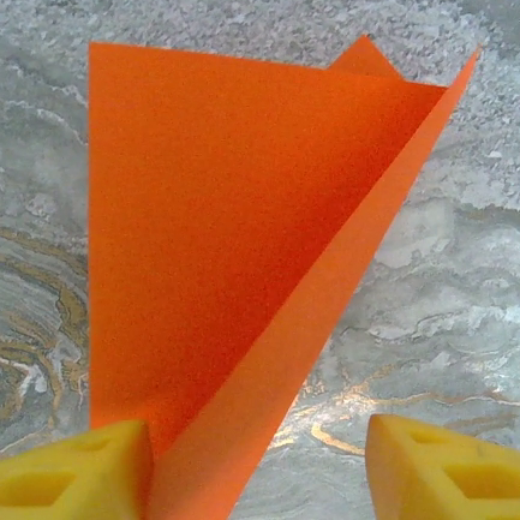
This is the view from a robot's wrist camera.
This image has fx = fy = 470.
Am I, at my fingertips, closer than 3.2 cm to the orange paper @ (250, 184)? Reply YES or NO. NO.
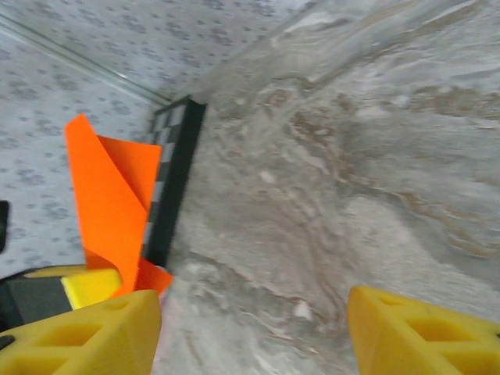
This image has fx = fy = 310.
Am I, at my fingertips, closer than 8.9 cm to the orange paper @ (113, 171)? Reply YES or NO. NO.
